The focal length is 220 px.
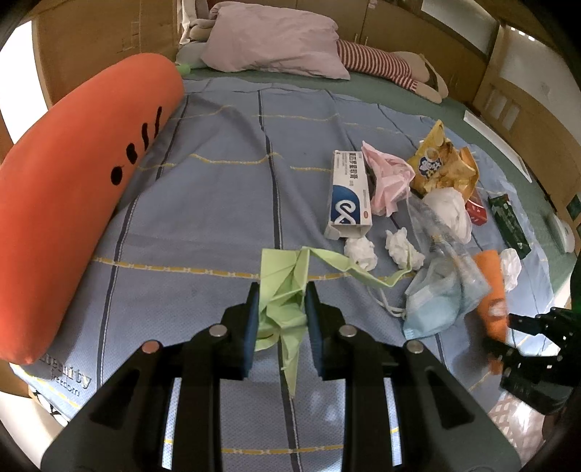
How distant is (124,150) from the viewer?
0.178 metres

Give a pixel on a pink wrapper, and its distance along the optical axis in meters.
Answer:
[387,177], 0.225 meters

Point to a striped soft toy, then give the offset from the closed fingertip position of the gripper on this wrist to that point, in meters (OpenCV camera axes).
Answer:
[385, 69], offset (0.455, -0.760, 0.575)

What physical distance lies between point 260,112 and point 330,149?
15.8cm

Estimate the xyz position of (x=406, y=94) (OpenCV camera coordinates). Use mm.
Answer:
(503, -564, 668)

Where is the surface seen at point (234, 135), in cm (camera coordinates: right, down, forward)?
(-7.2, -14.8, 31.1)

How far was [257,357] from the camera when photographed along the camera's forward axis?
152 millimetres

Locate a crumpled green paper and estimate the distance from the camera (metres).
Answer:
(286, 287), 0.116 metres

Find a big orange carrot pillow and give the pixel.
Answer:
(73,188)

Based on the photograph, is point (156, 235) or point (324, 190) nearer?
point (156, 235)

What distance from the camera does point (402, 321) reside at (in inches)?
6.97

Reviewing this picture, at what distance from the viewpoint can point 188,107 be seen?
0.373 meters

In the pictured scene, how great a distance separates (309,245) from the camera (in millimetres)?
216

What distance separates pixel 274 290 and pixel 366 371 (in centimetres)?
6.6

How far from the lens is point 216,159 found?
0.900ft

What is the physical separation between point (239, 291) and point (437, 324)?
18.9 cm

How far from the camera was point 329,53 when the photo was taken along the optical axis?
582 mm

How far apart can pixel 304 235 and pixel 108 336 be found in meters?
0.216

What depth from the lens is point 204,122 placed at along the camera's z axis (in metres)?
0.333

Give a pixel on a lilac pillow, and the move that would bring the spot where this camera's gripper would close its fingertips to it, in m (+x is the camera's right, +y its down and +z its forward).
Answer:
(276, 47), offset (-0.016, -0.616, 0.384)

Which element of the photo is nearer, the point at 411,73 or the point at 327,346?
the point at 327,346
